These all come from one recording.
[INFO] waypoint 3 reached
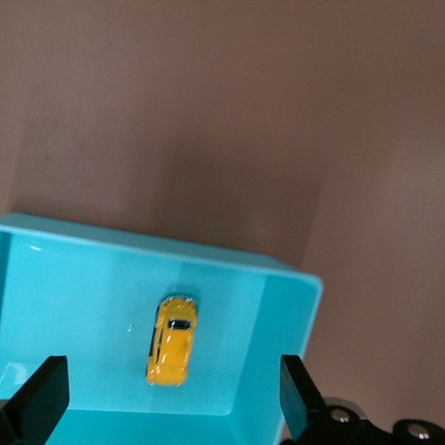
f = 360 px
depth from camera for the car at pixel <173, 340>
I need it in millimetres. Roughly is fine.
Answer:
388 mm
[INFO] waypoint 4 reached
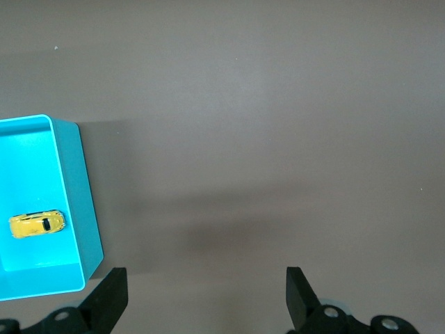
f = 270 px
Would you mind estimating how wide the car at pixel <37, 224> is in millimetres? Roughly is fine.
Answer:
46 mm
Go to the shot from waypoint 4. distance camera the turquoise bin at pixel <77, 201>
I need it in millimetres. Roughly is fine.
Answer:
496 mm
